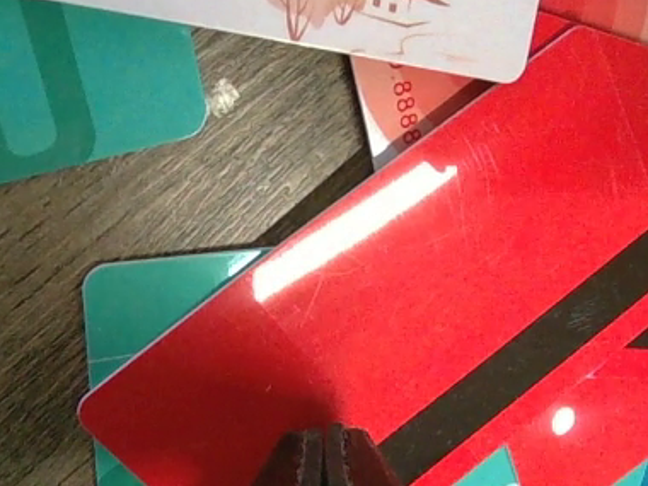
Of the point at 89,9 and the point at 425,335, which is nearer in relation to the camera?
the point at 89,9

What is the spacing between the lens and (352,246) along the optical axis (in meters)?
0.09

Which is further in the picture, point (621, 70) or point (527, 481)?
point (527, 481)

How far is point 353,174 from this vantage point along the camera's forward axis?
0.295 ft

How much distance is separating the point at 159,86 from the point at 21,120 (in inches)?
0.60

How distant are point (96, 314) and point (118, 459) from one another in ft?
0.07

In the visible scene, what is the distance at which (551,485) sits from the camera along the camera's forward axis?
0.12 m

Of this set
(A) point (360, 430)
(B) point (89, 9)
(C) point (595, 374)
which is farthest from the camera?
(C) point (595, 374)

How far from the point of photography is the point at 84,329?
3.16 inches

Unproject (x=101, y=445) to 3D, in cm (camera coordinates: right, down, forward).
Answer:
(-2.8, 2.6, 8.5)

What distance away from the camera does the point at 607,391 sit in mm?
119

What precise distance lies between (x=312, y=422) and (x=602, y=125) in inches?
2.39

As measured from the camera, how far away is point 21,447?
0.266 feet

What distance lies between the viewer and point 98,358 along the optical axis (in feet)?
0.27

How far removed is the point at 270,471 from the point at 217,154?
0.124ft

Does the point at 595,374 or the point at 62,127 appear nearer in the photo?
the point at 62,127

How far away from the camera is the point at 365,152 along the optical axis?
9.0 cm

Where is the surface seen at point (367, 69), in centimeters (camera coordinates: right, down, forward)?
(0.5, -2.2, 8.4)

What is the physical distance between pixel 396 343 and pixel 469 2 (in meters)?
0.05

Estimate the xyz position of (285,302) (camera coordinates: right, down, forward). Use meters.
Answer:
(-0.005, 0.008, 0.089)

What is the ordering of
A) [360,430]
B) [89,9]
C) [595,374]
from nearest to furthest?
[89,9] < [360,430] < [595,374]

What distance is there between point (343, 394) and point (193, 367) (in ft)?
0.07

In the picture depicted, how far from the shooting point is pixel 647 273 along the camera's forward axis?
0.366 feet
